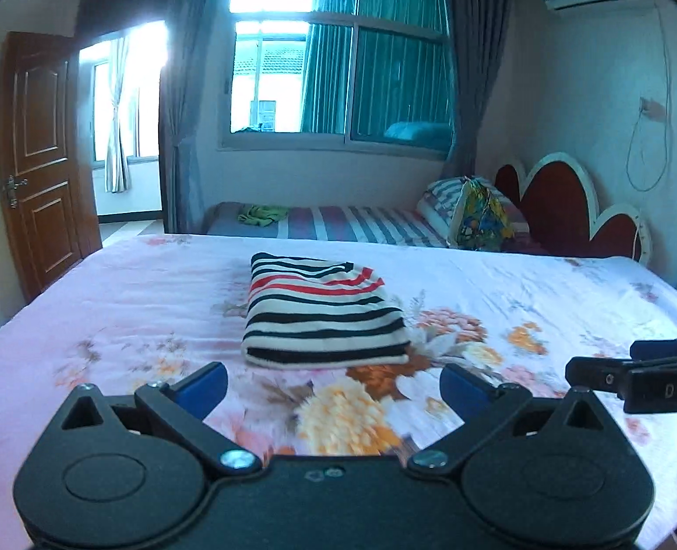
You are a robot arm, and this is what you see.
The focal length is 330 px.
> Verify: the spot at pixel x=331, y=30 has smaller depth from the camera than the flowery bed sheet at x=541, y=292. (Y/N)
N
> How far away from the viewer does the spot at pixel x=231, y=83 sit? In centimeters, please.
~176.5cm
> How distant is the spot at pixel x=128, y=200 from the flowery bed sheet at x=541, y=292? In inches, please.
~152.7in
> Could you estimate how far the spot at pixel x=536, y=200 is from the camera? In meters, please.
~1.743m
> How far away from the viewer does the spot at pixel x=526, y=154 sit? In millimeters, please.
~1877mm
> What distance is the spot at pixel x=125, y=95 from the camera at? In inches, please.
~107.1in
